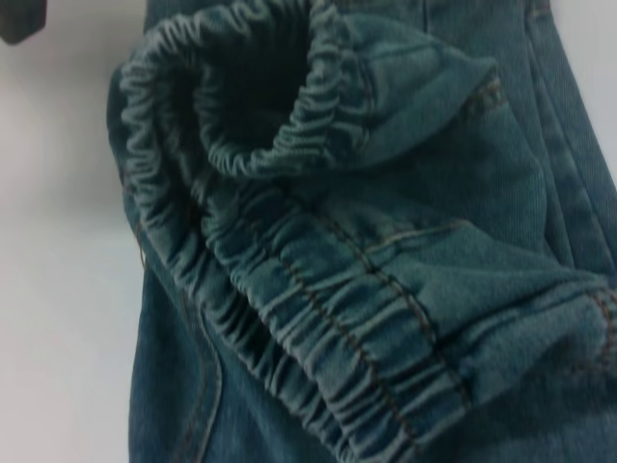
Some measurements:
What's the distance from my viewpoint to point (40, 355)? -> 24.6 centimeters
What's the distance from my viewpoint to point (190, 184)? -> 19.0 centimeters
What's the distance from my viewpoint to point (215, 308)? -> 19.2 centimeters
